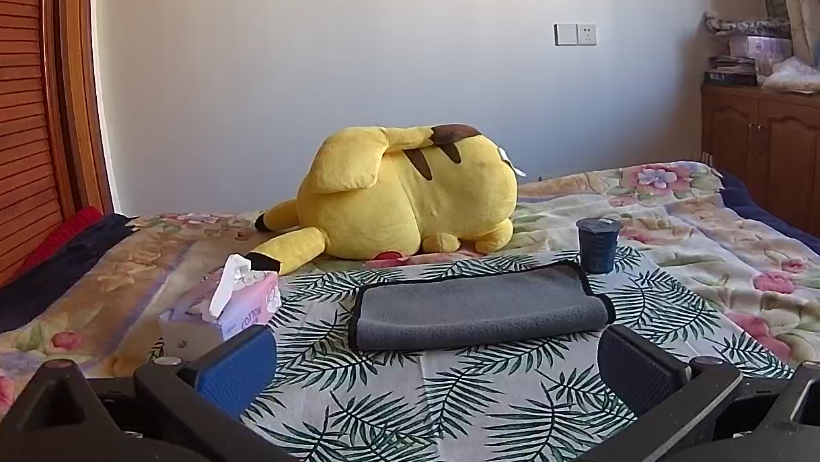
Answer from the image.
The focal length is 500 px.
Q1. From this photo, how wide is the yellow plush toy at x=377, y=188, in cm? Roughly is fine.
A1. 21 cm

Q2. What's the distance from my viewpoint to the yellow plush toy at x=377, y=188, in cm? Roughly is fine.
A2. 82 cm

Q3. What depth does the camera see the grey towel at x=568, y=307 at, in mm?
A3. 535 mm

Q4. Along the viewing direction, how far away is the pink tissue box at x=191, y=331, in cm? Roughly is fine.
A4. 48 cm

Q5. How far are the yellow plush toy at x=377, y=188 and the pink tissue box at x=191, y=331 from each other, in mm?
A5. 411 mm

